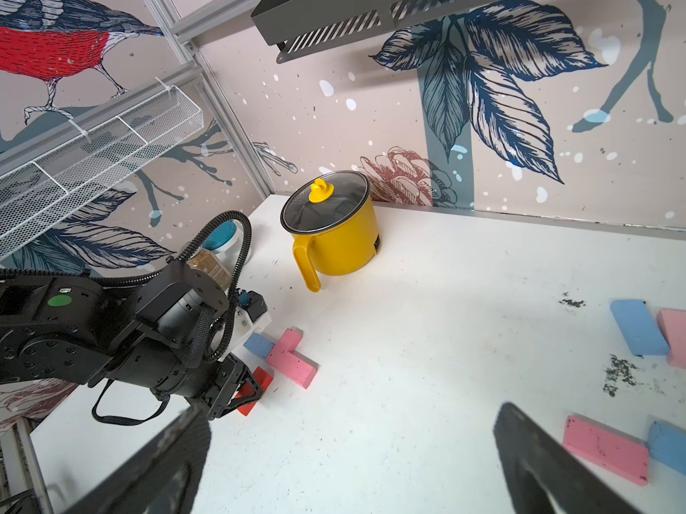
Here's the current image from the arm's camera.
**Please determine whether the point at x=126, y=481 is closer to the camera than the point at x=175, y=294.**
Yep

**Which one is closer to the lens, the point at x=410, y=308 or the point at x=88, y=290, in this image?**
The point at x=88, y=290

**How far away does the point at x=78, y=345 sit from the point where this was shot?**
Approx. 24.8 centimetres

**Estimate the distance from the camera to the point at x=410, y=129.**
Approx. 55.3 centimetres

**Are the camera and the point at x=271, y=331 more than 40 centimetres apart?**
Yep

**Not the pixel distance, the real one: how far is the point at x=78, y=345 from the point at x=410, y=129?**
Approx. 55.4 centimetres

